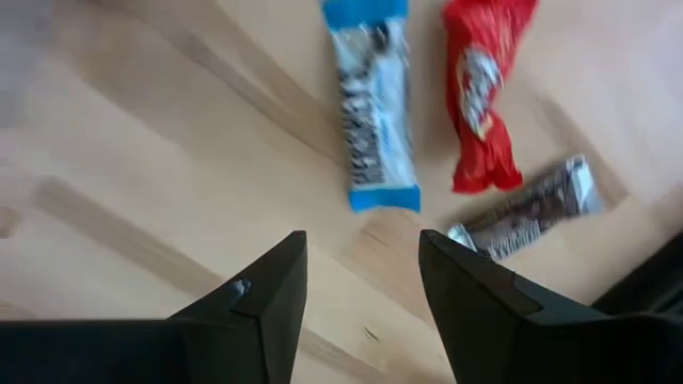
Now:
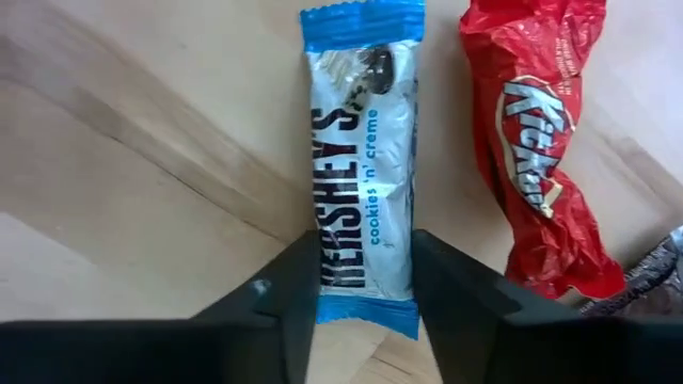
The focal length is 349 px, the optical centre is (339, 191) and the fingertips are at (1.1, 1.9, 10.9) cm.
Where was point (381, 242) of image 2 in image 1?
[391, 151]
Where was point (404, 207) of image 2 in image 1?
[404, 130]
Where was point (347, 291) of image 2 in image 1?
[372, 186]
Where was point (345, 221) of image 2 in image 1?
[366, 140]
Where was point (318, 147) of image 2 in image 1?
[344, 94]
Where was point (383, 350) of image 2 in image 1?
[370, 226]
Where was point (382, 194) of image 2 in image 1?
[389, 122]
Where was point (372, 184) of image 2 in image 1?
[382, 115]
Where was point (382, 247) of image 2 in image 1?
[392, 154]
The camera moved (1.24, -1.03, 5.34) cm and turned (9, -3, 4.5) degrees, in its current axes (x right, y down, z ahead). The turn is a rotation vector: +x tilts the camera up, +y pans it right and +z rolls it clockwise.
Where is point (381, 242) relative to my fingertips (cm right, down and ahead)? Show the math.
Match in image 1: (391, 151)
Lens distortion: small
Without the rotation = (391, 151) rotated by (-9, 3, -4.5) degrees = (408, 201)
Shift in y = 201 - 242 = -41 px
Pixels from centre = 201 - 191 = 10 px
Depth = (focal length · move down - pixels from centre · move ahead) / shift = (349 · (-1.03) - 10 · 5.34) / (-41) = (-359.47 - 53.4) / (-41) = -412.87 / (-41) = 10.1 cm
Right of the camera = (x - centre x) · depth / focal length = (381 - 339) · 10.1 / 349 = 1.2 cm
Down from the camera = (y - centre y) · depth / focal length = (242 - 191) · 10.1 / 349 = 1.5 cm
Offset = (right, down, depth) - fingertips = (1.2, 1.5, 10.1) - (1.1, 1.9, 10.9) = (0.1, -0.4, -0.8) cm
If I closed now, would that point be between the fingertips? yes
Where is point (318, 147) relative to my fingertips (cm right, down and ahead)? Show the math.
Match in image 1: (344, 94)
Lens distortion: small
Without the rotation = (344, 94) rotated by (-9, 3, -4.5) degrees = (357, 150)
Shift in x = 357 - 318 = 39 px
Pixels from centre = 357 - 339 = 18 px
Depth = (focal length · move right - pixels from centre · move ahead) / shift = (349 · 1.24 - 18 · 5.34) / 39 = (432.76 - 96.12) / 39 = 336.64 / 39 = 8.6 cm
Right of the camera = (x - centre x) · depth / focal length = (318 - 339) · 8.6 / 349 = -0.5 cm
Down from the camera = (y - centre y) · depth / focal length = (147 - 191) · 8.6 / 349 = -1.1 cm
Offset = (right, down, depth) - fingertips = (-0.5, -1.1, 8.6) - (1.1, 1.9, 10.9) = (-1.6, -3.0, -2.3) cm
If I closed now, would that point be between the fingertips? no
